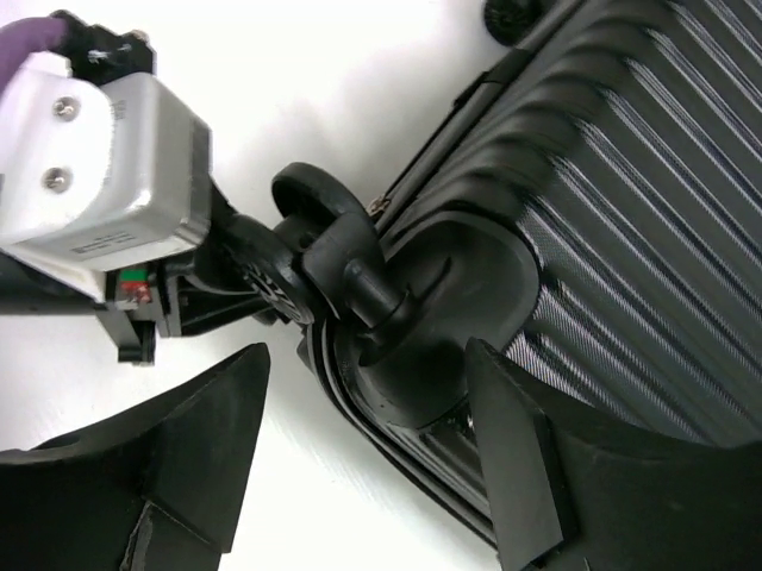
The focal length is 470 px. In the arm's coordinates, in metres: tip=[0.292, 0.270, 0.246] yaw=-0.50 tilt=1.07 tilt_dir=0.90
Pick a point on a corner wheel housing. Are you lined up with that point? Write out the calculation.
Corner wheel housing: pixel (453, 309)
Where the gripper would land if lowered vertically: (328, 356)
Error right in the image ≈ 0.041 m
Error up in the image ≈ 0.017 m
Image right, in the arm's axes = (cos(yaw), sin(yaw)) = (cos(-0.50), sin(-0.50)) = (0.878, -0.479)
Image up, in the arm's axes = (-sin(yaw), cos(yaw)) = (0.479, 0.878)
Move = error right × image right + error up × image up = 0.041 × (0.878, -0.479) + 0.017 × (0.479, 0.878) = (0.044, -0.005) m
Target = tip + move = (0.292, 0.270) + (0.044, -0.005) = (0.336, 0.265) m
Distance to move = √(0.044² + (-0.005)²) = 0.044 m
Lined up (within 0.02 m)? 0.044 ≥ 0.02, so no
